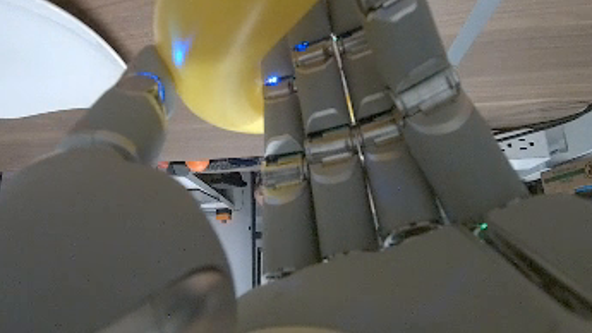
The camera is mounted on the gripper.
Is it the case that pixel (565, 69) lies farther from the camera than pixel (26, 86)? Yep
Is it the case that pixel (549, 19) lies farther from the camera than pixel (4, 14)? Yep
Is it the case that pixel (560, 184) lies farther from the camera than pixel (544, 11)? Yep
